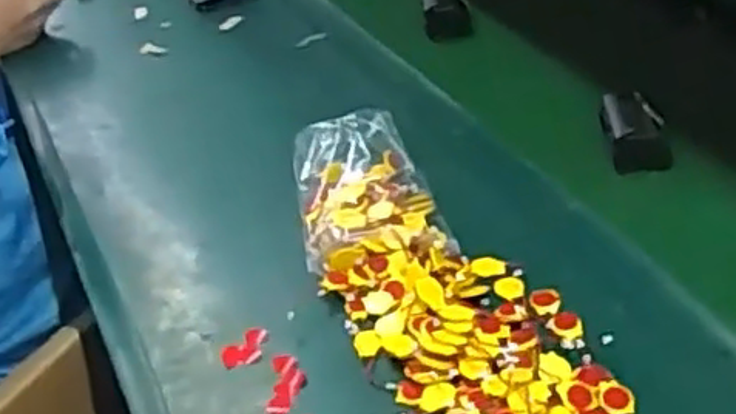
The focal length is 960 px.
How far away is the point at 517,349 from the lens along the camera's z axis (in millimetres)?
612

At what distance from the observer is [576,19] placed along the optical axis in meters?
1.132

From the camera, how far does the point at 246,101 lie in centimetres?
100.6

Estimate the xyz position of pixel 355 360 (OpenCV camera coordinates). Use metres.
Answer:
(-0.008, 0.102, 0.639)

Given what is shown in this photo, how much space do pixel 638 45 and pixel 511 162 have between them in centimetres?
35.1

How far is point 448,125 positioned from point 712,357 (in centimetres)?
35.0

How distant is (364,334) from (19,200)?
569mm

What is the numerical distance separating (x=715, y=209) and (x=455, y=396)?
274 mm

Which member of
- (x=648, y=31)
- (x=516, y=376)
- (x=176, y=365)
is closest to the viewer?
(x=516, y=376)

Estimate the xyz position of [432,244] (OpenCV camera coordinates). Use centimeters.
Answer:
(4.7, 2.8, 70.0)

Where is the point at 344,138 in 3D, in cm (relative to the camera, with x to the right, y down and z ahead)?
(-1.9, -5.8, 80.4)

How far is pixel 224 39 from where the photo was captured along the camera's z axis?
1.087 meters

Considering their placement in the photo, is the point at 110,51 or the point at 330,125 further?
the point at 110,51

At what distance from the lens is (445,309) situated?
646 millimetres

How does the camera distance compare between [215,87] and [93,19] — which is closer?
[215,87]

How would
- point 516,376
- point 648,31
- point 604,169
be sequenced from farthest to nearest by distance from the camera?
point 648,31 → point 604,169 → point 516,376

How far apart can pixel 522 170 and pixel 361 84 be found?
0.802 feet

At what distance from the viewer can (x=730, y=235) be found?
0.700 meters

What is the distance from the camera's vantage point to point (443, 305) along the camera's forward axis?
650 millimetres

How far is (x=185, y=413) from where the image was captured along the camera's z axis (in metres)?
0.622

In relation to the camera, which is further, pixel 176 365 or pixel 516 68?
pixel 516 68

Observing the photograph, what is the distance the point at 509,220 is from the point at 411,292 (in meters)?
0.127

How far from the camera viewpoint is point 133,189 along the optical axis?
87.0cm
